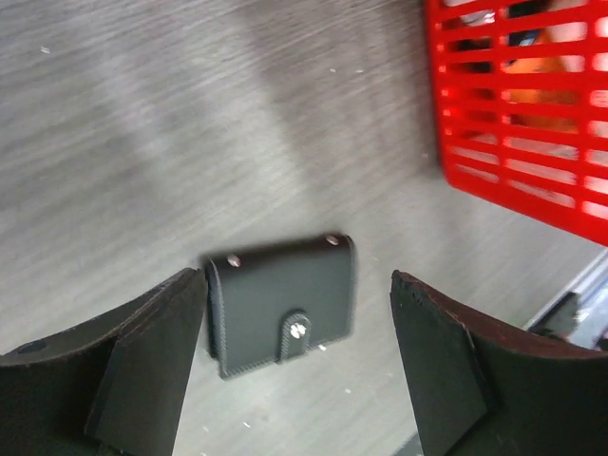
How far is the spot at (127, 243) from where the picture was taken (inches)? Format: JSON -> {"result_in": 7.9}
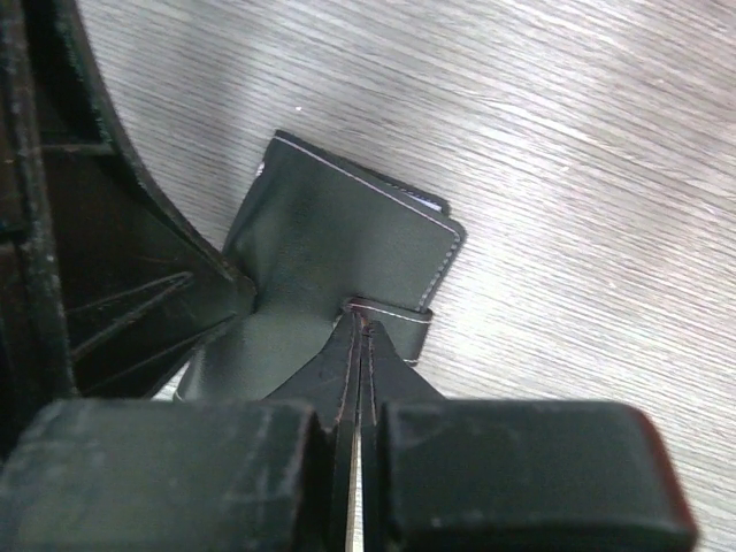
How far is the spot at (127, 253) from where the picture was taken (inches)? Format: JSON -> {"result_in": 4.2}
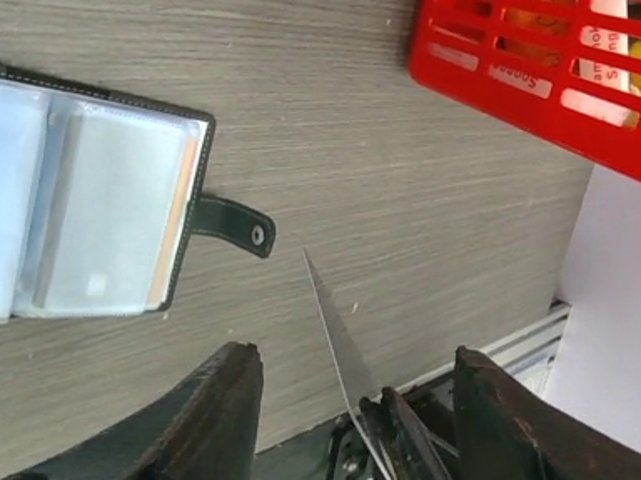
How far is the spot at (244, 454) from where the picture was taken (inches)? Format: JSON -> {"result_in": 4.9}
